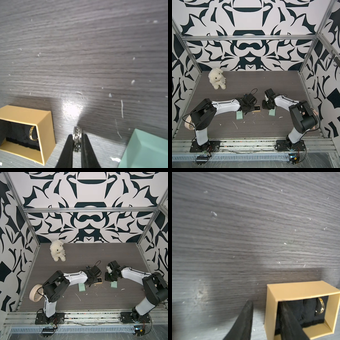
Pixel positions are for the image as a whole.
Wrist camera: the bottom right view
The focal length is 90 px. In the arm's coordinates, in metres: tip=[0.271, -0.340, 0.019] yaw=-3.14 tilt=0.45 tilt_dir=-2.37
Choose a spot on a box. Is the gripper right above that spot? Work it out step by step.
Box: at (302, 291)
Spot straight below the gripper: (264, 305)
Gap right in the picture: about 0.033 m
Gap up in the picture: about 0.017 m
Picture right, in the arm's axes = (cos(yaw), sin(yaw)) = (cos(-3.14), sin(-3.14)) = (-1.000, -0.002)
Picture up, in the arm's axes = (-sin(yaw), cos(yaw)) = (0.002, -1.000)
Move = gap right * picture right + gap up * picture up = 0.033 * (-1.000, -0.002) + 0.017 * (0.002, -1.000) = (-0.033, -0.017) m
Target = tip + move = (0.271, -0.340) + (-0.033, -0.017) = (0.238, -0.357) m
Length of the move = sqrt((-0.033)^2 + (-0.017)^2) = 0.037 m
Lined up (within 0.02 m)? 0.037 >= 0.02, so no
